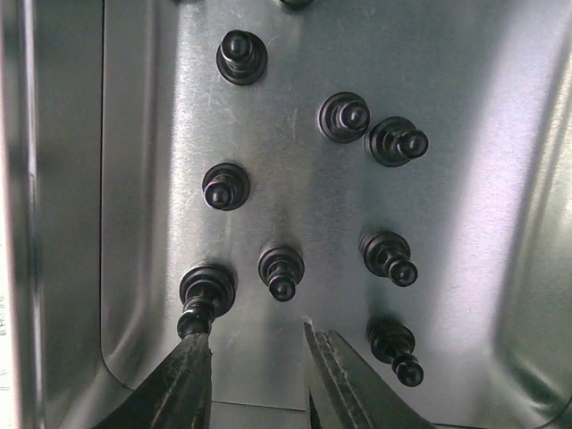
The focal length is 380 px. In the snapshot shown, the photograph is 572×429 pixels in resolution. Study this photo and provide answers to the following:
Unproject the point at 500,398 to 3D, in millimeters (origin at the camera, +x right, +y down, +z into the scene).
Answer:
(82, 71, 152)

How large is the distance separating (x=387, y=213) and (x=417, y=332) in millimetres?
48

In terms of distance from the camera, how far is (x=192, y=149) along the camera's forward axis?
0.415ft

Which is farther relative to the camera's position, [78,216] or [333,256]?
[333,256]

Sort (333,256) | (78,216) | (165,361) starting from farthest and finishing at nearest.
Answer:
(333,256)
(78,216)
(165,361)

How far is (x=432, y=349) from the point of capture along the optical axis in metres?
0.146

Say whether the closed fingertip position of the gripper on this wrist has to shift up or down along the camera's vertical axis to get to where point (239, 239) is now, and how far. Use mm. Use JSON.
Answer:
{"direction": "up", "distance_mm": 26}

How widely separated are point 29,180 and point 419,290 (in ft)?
0.413

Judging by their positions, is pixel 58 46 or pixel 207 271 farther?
pixel 207 271

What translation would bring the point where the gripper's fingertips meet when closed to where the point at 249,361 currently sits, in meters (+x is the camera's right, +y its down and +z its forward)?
(-0.009, 0.021, 0.049)

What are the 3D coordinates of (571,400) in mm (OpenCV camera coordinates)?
(109, 71, 154)

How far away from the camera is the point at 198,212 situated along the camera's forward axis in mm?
131

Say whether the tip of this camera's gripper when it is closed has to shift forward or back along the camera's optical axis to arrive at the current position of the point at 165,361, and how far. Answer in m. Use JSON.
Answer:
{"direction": "back", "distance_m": 0.021}

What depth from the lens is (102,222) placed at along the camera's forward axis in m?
0.131

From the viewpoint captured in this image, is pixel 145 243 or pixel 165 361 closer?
pixel 165 361

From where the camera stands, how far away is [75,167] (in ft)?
0.356

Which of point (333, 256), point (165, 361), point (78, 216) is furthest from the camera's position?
point (333, 256)

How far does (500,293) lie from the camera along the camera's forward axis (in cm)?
14.3

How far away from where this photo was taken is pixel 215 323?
0.140 meters

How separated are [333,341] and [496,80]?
9.9 centimetres

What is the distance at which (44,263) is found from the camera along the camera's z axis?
0.091m

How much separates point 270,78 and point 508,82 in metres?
0.076

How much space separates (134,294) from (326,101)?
0.312ft

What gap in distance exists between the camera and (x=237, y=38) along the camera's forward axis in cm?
9.9

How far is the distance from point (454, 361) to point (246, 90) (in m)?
0.124

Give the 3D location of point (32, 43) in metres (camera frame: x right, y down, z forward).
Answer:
(-0.056, -0.038, 0.080)

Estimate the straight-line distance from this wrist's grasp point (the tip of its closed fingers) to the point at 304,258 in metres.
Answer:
0.047
